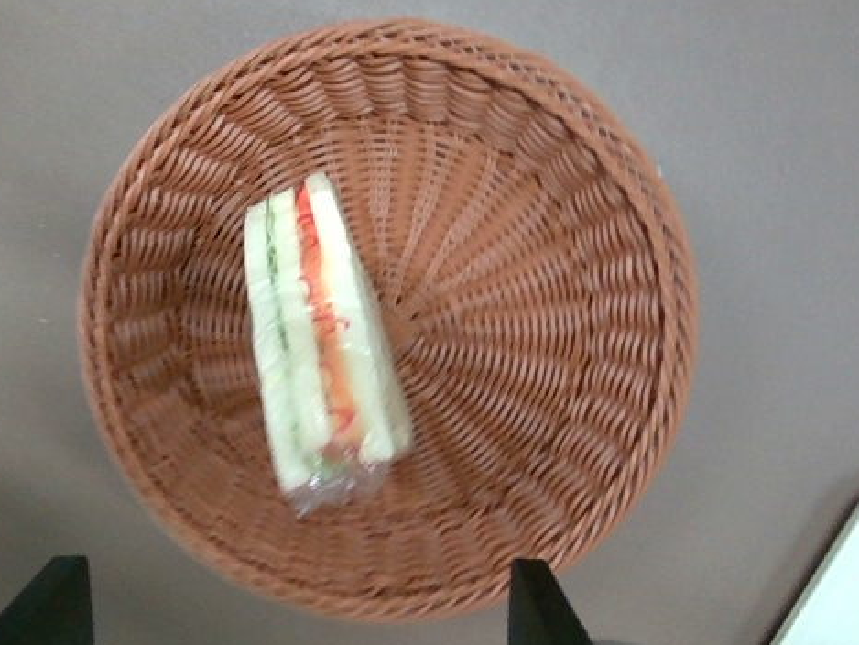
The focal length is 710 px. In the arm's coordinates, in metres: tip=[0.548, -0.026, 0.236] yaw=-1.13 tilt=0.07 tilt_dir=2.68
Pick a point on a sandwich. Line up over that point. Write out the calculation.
Sandwich: pixel (319, 343)
Where the gripper would land: (341, 412)
Error right in the image ≈ -0.010 m
Error up in the image ≈ 0.023 m
Image right, in the arm's axes = (cos(yaw), sin(yaw)) = (cos(-1.13), sin(-1.13)) = (0.427, -0.904)
Image up, in the arm's axes = (-sin(yaw), cos(yaw)) = (0.904, 0.427)
Move = error right * image right + error up * image up = -0.010 * (0.427, -0.904) + 0.023 * (0.904, 0.427) = (0.017, 0.019) m
New position = tip + move = (0.548, -0.026) + (0.017, 0.019) = (0.565, -0.007) m
Distance to move = sqrt(0.017^2 + 0.019^2) = 0.025 m
Lined up before the move (within 0.02 m)? 0.025 >= 0.02, so no
